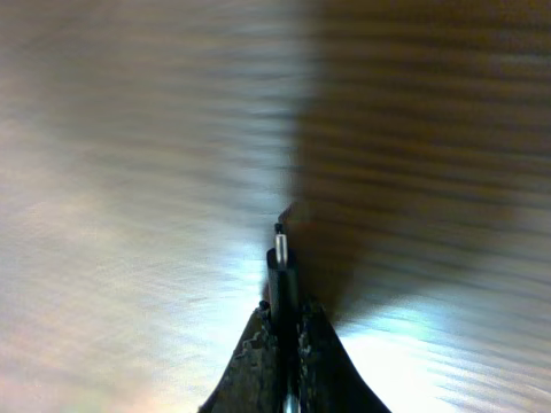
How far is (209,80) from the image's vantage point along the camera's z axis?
0.243 feet

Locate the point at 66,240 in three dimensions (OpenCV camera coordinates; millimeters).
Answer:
(-64, 10, 114)

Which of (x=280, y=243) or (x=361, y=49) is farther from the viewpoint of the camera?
(x=280, y=243)

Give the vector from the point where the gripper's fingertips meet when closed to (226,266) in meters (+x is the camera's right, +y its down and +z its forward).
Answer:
(-0.013, -0.019, 0.002)

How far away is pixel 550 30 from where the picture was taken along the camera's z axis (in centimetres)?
5.3

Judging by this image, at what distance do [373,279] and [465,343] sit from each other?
25 mm

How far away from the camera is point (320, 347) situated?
0.235ft

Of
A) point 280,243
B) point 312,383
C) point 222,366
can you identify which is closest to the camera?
point 312,383

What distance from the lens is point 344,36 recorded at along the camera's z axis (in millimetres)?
62

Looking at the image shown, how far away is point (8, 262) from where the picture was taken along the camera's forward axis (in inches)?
5.20

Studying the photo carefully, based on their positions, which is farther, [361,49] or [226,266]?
[226,266]

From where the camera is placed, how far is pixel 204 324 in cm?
11.1

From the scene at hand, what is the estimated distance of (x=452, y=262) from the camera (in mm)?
75

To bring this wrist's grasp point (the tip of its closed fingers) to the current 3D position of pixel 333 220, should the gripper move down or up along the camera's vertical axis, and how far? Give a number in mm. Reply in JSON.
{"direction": "up", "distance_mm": 31}

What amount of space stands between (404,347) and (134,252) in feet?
0.249

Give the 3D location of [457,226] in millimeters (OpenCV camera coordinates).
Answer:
(35, 4, 71)

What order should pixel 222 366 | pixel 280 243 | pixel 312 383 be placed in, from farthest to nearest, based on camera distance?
pixel 222 366 → pixel 280 243 → pixel 312 383

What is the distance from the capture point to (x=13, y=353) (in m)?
0.168

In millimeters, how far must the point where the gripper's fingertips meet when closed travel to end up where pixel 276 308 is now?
15

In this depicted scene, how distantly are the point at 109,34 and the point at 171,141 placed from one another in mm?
25

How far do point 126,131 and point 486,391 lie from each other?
10.4 centimetres

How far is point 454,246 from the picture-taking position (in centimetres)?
7.3

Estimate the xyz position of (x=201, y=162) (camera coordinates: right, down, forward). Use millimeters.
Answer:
(-17, -10, 84)

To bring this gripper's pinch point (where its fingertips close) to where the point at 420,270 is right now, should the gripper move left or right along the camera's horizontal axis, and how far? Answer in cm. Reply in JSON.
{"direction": "right", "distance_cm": 3.0}

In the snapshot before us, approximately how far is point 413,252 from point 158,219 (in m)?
0.062
